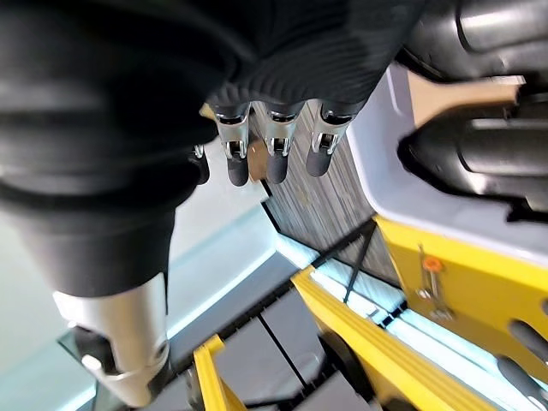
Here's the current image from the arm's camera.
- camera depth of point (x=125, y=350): 3 in
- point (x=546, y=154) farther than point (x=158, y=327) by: 8 in
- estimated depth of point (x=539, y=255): 10 in
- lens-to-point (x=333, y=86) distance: 3 in
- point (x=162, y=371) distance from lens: 3 in
